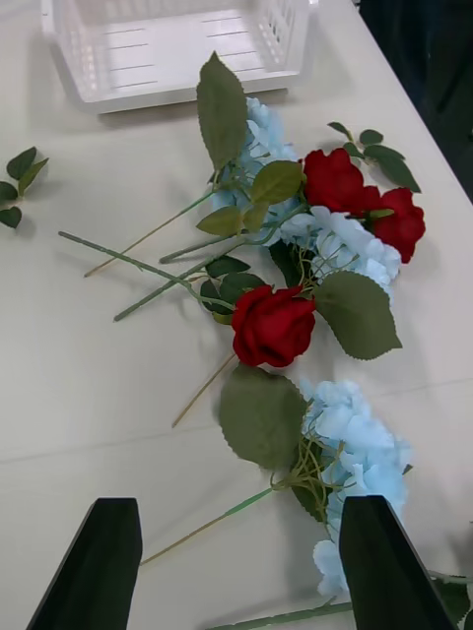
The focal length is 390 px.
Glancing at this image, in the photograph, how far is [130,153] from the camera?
55.3 centimetres

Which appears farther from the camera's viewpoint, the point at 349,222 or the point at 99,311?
the point at 99,311

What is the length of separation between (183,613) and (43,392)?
0.242 metres

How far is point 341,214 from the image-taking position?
38.8 cm

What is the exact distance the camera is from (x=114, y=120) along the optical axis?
583mm

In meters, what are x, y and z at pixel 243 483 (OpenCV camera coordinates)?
(0.012, 0.157, 0.361)

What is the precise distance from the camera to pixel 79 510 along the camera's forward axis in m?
0.350

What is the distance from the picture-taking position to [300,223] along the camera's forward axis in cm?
42.3

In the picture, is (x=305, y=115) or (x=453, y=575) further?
(x=305, y=115)

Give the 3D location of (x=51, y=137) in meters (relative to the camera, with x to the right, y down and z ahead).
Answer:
(-0.266, -0.265, 0.567)

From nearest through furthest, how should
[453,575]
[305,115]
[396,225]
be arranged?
[453,575], [396,225], [305,115]

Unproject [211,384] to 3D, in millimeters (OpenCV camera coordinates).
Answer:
(-21, 71, 403)

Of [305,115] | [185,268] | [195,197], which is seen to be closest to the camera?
[185,268]

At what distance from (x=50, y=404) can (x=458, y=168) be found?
68.63 inches

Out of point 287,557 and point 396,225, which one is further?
point 396,225

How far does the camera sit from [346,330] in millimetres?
386

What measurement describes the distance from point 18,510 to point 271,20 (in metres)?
0.784

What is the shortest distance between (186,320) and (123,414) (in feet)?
0.396

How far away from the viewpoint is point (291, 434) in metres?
0.370

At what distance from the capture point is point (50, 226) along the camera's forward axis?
493 mm

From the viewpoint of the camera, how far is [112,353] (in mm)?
417

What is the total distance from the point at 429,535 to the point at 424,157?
49.0cm

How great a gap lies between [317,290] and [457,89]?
77.62 inches
